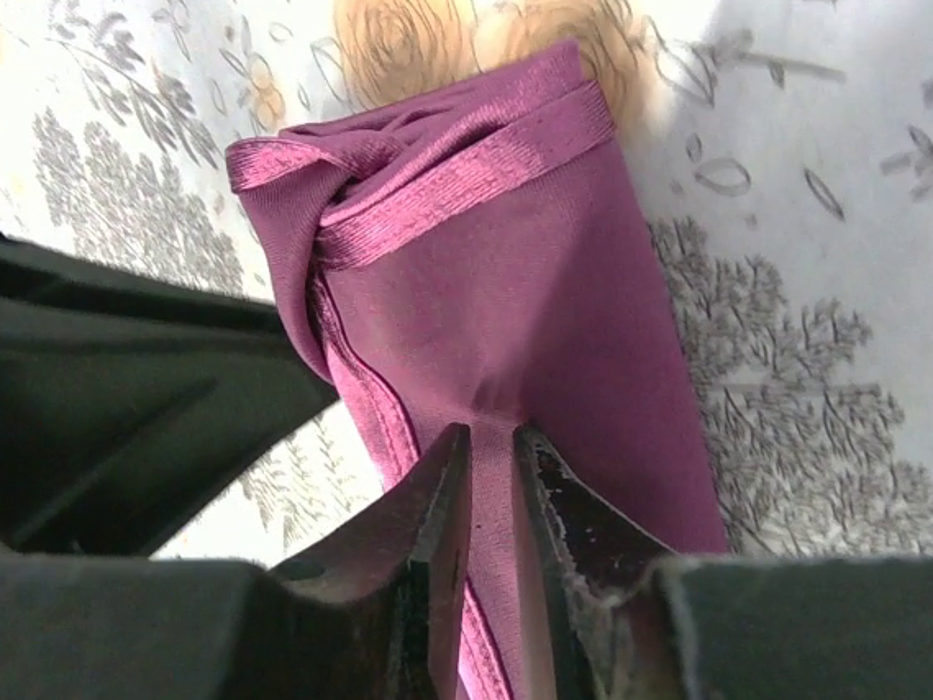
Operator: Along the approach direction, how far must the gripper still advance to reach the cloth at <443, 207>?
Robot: 15 millimeters.
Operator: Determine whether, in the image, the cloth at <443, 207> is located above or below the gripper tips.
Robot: Above.
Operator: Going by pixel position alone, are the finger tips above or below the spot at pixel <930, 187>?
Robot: Below.
